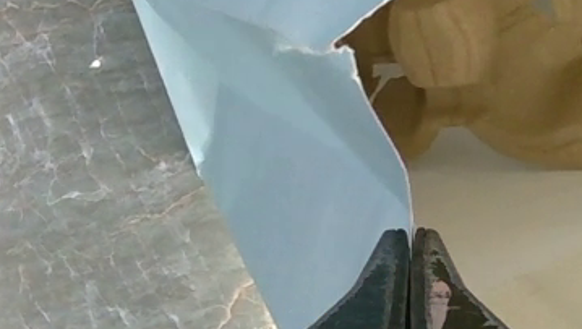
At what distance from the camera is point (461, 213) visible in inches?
9.23

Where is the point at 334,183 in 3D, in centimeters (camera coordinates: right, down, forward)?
(1.1, 0.5, 17.0)

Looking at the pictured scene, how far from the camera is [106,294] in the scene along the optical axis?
37.9cm

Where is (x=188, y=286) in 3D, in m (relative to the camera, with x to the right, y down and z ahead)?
(-0.052, 0.065, 0.390)

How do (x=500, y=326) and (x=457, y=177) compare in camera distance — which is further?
(x=457, y=177)

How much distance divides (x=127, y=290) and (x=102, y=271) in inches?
0.64

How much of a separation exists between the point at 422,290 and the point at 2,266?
0.990 feet

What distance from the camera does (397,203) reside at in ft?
0.48

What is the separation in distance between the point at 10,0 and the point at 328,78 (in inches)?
9.24

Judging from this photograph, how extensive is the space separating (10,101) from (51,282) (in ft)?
0.30

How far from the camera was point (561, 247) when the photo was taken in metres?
0.20

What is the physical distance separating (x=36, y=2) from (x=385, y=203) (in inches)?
9.79

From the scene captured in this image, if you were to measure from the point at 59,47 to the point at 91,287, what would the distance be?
0.12 m

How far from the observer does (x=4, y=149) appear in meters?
0.35

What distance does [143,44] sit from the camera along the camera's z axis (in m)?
0.36

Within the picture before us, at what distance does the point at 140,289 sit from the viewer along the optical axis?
1.257 ft

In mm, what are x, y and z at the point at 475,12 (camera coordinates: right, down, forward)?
(67, -55, 247)

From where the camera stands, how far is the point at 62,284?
0.37 meters

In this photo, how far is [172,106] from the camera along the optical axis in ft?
1.20
